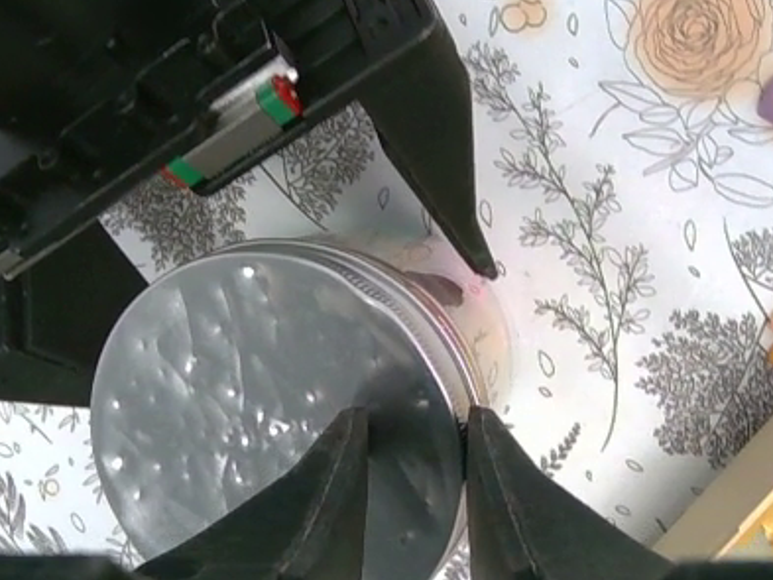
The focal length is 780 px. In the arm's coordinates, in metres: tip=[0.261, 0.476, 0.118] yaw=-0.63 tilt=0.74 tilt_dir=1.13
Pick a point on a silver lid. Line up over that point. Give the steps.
Silver lid: at (238, 354)
Where the gripper would land: (418, 428)
Error right in the image: about -0.037 m
Error up in the image: about 0.013 m
Image right, in the arm's axes = (cos(yaw), sin(yaw)) = (cos(-0.63), sin(-0.63)) = (0.808, -0.589)
Image up, in the arm's axes = (-sin(yaw), cos(yaw)) = (0.589, 0.808)
Move = error right * image right + error up * image up = -0.037 * (0.808, -0.589) + 0.013 * (0.589, 0.808) = (-0.022, 0.032) m
New position = tip + move = (0.261, 0.476) + (-0.022, 0.032) = (0.239, 0.508) m
Distance to move = sqrt((-0.022)^2 + 0.032^2) = 0.039 m
Lined up to begin with (within 0.02 m)? 0.039 >= 0.02, so no
